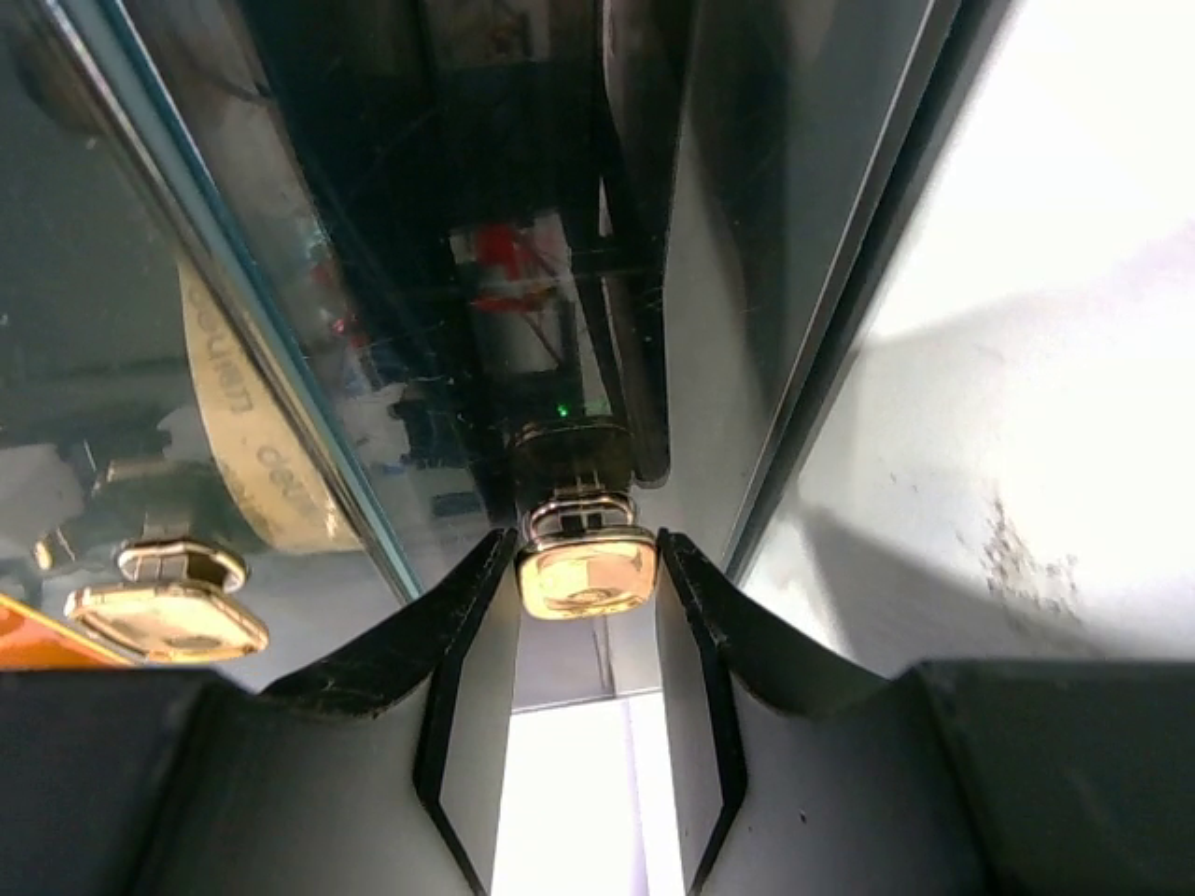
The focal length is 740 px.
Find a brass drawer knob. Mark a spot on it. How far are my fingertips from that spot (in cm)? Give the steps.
Where the fingertips would meet: pixel (591, 548), depth ≈ 14.9 cm
Brass drawer knob: pixel (172, 611), depth ≈ 13.1 cm
Ahead = object depth − fingertip depth = 13.1 − 14.9 = -1.8 cm
Right of the fingertips ≈ -7.5 cm
Down from the fingertips ≈ 0.9 cm
Total distance = √(ahead² + right² + down²) = √((-1.8)² + (-7.5)² + 0.9²) = 7.8 cm
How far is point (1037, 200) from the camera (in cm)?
7.3
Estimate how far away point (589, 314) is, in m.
0.104
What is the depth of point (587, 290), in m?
0.100
